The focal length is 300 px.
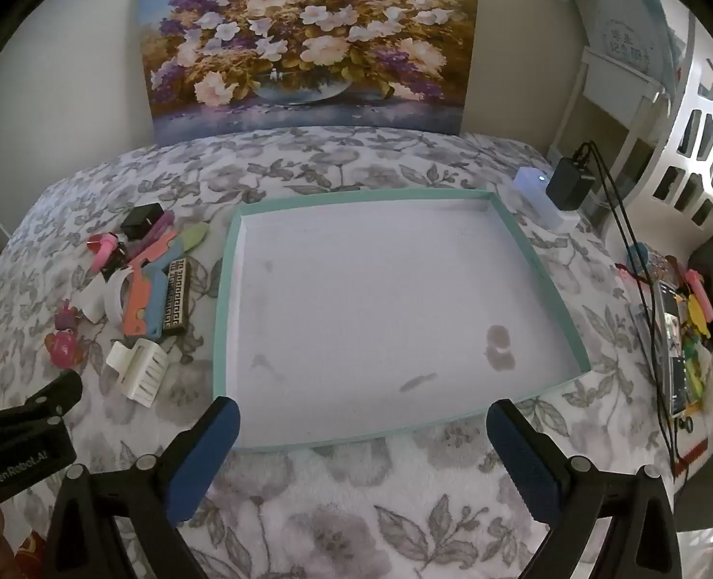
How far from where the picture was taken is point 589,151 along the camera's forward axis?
24.4cm

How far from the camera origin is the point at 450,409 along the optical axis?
199 mm

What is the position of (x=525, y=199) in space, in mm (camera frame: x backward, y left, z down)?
(-364, -240, -133)

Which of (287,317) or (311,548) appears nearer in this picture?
(311,548)

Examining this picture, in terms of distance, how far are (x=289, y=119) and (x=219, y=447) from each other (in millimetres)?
517

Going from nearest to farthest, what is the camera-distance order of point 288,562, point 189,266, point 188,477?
1. point 188,477
2. point 288,562
3. point 189,266

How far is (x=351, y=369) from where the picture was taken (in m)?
0.216

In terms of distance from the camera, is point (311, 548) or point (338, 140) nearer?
point (311, 548)

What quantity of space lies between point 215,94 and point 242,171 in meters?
0.209

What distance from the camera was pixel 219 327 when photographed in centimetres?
20.8

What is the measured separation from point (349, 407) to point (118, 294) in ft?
0.736

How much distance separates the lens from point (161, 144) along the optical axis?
45.6cm

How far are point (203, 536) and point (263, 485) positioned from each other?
0.066 m

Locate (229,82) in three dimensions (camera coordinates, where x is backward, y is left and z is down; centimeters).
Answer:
(-39.2, 22.0, -36.6)

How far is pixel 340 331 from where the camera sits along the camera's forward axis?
23.4cm

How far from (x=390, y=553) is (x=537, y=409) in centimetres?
16.1

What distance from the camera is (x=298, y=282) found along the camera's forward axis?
261mm

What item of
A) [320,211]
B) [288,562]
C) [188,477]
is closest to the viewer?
[188,477]

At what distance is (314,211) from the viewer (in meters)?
0.303

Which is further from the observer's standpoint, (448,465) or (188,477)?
(448,465)

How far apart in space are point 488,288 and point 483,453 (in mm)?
150

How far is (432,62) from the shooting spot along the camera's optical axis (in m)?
0.373

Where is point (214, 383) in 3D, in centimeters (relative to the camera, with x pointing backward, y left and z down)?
(-17.9, 9.7, 6.2)
